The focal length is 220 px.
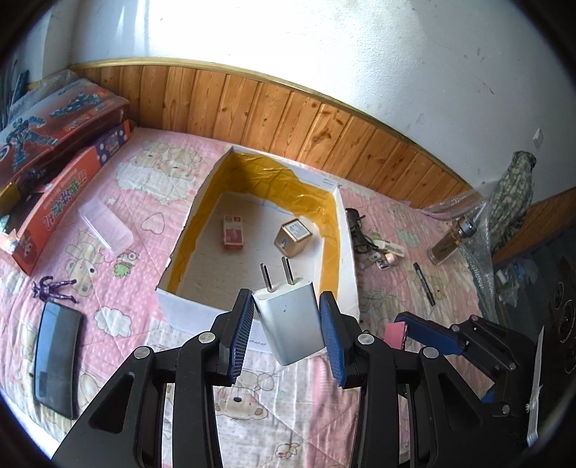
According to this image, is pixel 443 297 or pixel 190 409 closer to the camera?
pixel 190 409

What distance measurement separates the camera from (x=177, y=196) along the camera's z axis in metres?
0.415

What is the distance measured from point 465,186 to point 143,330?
3.627ft

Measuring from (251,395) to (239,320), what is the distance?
0.773 ft

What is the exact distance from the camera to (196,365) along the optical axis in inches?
2.39

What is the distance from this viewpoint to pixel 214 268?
34.8 cm

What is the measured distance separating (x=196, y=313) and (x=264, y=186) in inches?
11.84

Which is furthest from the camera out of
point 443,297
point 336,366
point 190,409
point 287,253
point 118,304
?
point 443,297

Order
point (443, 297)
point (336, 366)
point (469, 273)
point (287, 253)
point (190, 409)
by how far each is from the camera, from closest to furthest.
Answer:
point (190, 409) < point (336, 366) < point (287, 253) < point (443, 297) < point (469, 273)

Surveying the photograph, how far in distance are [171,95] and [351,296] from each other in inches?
26.33

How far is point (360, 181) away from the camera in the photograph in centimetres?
71.5

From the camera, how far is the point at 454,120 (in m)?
0.500

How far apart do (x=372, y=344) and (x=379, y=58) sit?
65.6cm

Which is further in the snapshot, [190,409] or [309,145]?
[309,145]

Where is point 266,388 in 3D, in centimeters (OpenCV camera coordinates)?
(-2.6, 20.6, 25.6)

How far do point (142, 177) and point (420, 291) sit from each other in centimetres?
72.8

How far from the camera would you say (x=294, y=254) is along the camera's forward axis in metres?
0.409

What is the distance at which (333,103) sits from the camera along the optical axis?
0.519m

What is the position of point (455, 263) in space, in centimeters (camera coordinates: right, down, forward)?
(63.8, 9.1, 64.7)

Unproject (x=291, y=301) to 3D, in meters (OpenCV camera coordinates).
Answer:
(0.003, 0.032, 0.111)

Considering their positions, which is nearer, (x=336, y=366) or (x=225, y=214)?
(x=336, y=366)

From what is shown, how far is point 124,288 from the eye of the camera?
0.874ft

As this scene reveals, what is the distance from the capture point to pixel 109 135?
0.374 m
